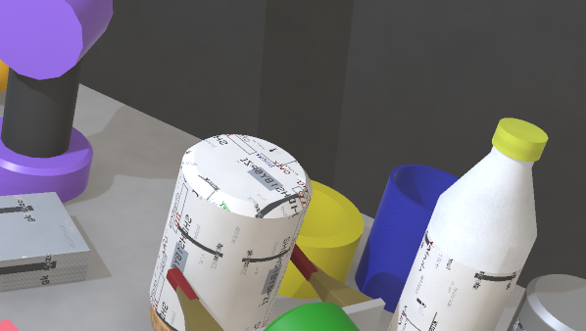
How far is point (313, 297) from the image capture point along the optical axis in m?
0.730

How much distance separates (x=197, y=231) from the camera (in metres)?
0.556

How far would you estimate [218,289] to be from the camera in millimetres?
571

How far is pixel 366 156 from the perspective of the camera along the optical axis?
1141 millimetres

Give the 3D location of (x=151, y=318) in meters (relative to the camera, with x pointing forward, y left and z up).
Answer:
(0.623, 0.093, -0.101)

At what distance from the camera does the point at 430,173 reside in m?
0.760

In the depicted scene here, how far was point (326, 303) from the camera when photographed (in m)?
0.540

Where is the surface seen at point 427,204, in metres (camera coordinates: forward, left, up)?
(0.772, -0.108, -0.031)

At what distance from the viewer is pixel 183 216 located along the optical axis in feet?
1.841

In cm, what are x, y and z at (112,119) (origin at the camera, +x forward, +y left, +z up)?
(89.6, 17.1, 4.3)

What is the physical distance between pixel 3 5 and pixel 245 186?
0.807ft

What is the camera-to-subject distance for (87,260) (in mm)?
668

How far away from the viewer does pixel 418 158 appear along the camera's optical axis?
1114 millimetres
